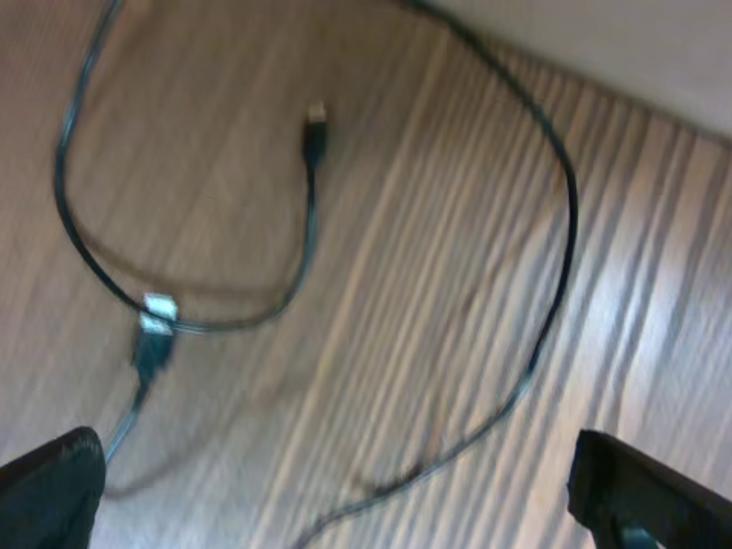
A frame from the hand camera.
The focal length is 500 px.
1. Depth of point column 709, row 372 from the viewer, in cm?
The depth is 23.2 cm.
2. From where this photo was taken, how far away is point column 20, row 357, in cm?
It's roughly 19.7 cm from the lens.
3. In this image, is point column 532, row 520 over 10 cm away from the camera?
Yep
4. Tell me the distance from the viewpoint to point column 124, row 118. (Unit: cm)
Point column 124, row 118 sits about 20.1 cm away.
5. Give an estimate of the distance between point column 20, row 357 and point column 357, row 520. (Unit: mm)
approx 157 mm
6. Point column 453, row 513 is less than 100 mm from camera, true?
Nope
